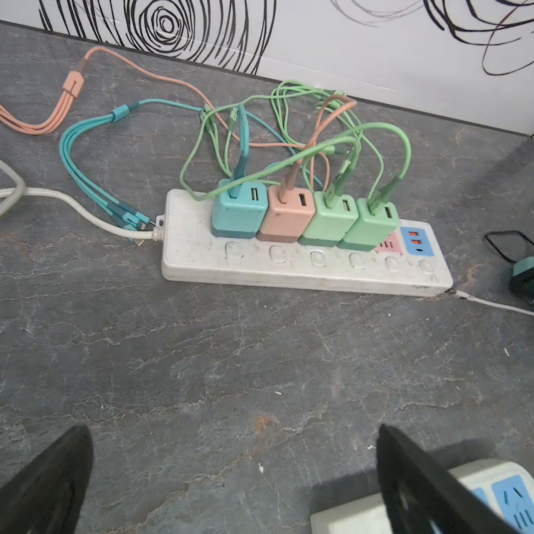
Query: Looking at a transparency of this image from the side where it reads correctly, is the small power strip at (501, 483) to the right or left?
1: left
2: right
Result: 2
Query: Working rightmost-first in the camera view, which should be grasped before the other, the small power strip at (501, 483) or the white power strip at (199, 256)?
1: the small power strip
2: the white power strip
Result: 1
